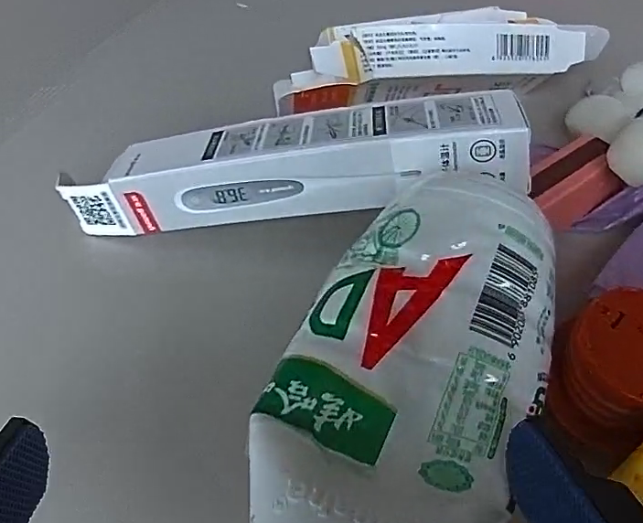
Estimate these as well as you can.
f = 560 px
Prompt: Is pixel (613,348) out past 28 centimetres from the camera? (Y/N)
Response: N

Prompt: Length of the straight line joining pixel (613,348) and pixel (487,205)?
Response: The real-world distance between pixel (613,348) and pixel (487,205) is approximately 5.1 centimetres.

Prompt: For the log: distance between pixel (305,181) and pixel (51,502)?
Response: The distance of pixel (305,181) from pixel (51,502) is about 12.8 centimetres.

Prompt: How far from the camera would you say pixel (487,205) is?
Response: The camera is separated from pixel (487,205) by 14.9 centimetres.

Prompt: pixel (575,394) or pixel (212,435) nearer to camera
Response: Looking at pixel (575,394) and pixel (212,435), what sits nearer the lens is pixel (575,394).

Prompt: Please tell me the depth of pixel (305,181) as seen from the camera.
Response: The range from the camera to pixel (305,181) is 18.2 centimetres.

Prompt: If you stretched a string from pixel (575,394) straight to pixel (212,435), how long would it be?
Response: From pixel (575,394) to pixel (212,435) it is 10.0 centimetres.

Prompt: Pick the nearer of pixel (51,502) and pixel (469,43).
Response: The nearer to the camera, of pixel (51,502) and pixel (469,43), is pixel (51,502).

